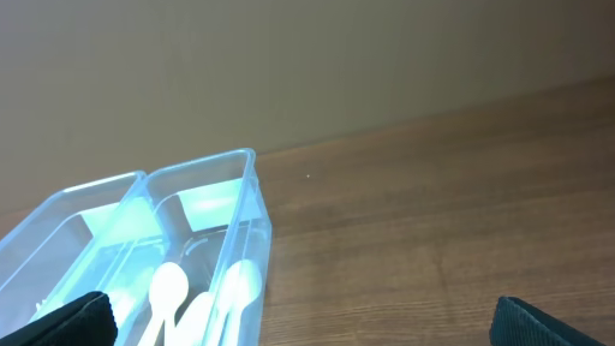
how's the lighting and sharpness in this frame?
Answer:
It's dim and a bit soft or grainy, but the main things are still easy to make out.
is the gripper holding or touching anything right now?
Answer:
No, the jaws are wide apart with nothing held between them.
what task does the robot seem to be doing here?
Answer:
Unclear, maybe sorting utensils
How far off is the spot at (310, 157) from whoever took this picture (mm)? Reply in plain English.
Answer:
Estimated at 592 mm.
